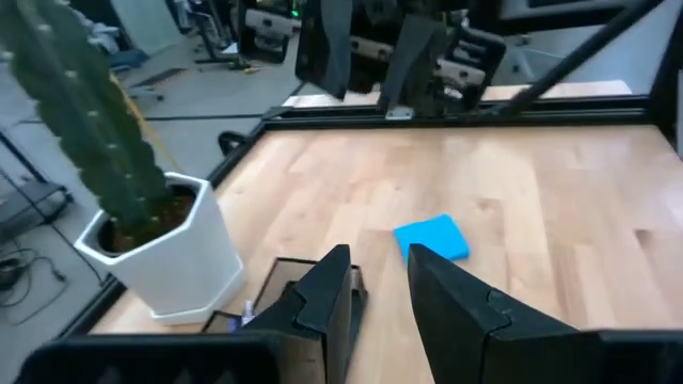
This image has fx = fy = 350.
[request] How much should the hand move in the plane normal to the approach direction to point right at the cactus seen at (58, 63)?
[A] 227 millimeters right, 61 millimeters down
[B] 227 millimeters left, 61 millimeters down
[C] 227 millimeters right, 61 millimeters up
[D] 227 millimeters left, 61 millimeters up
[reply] D
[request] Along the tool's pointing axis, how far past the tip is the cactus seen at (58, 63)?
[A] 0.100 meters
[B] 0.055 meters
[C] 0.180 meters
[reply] C
